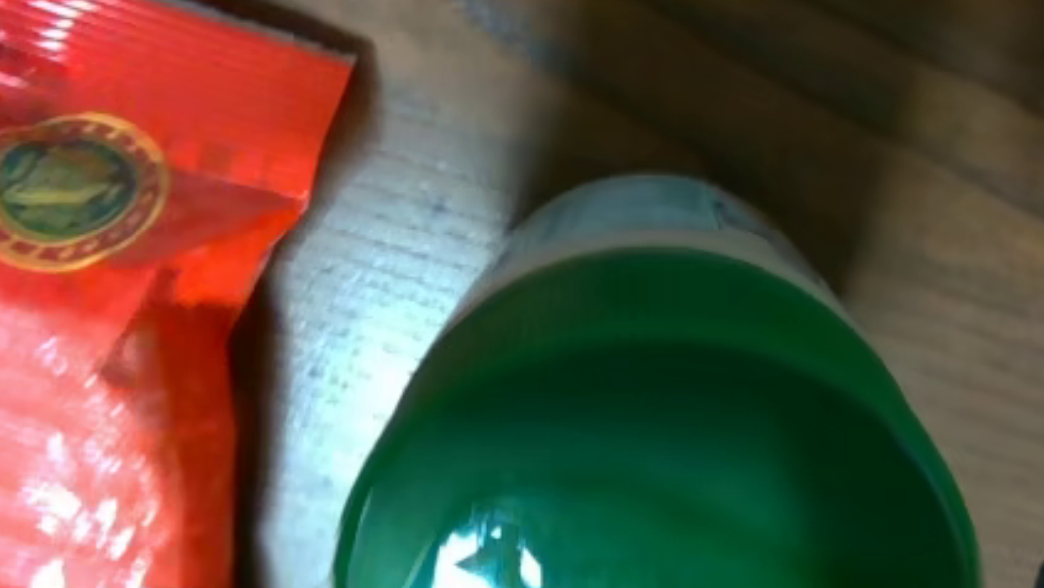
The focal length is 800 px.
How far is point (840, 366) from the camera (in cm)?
7.7
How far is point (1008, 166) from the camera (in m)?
0.145
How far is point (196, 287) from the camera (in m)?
0.134
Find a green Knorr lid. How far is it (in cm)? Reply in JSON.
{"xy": [655, 557], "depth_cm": 7.5}
